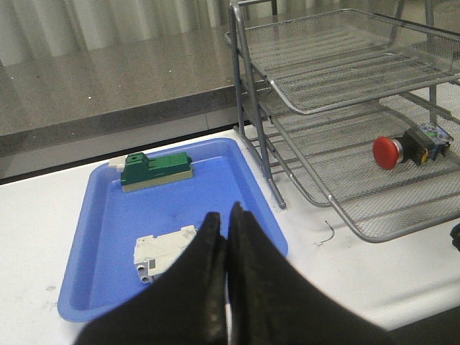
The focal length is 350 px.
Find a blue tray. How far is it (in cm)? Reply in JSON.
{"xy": [101, 279], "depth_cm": 43.6}
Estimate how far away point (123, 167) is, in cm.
58.2
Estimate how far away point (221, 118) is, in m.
0.738
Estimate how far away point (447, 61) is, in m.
0.462
